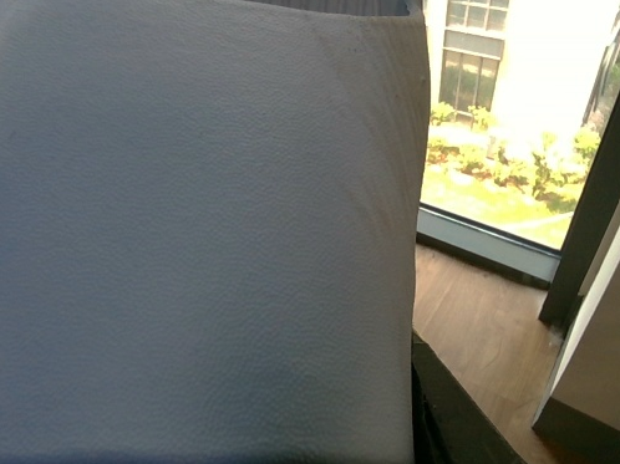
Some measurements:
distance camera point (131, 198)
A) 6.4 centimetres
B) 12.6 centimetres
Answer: A
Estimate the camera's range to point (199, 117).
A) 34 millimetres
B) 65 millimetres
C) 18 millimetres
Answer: B
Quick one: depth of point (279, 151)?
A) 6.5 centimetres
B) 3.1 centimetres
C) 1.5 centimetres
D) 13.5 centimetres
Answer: A
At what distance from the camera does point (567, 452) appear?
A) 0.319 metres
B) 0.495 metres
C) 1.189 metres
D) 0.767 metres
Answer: D
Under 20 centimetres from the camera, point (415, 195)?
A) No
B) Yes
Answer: B
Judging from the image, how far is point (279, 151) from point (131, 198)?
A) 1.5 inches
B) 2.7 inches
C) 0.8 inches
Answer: C
